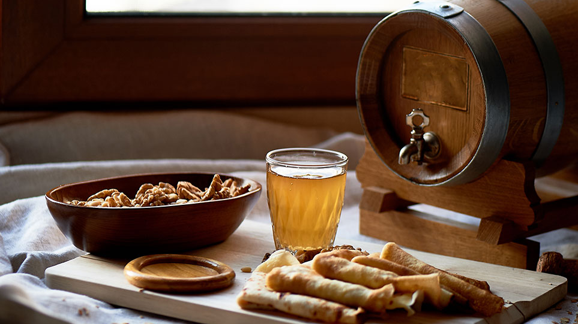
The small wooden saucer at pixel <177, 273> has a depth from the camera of 36.3 in.
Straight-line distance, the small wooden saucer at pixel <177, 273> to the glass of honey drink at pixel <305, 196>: 5.2 in.
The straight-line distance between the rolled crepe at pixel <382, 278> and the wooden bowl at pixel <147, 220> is 8.3 in.
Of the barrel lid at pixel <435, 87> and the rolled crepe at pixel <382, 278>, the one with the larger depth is the barrel lid.
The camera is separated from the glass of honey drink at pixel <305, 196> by 38.7 in.
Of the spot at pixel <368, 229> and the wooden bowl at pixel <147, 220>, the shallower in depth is the wooden bowl at pixel <147, 220>.
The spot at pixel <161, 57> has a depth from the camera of 53.6 in.
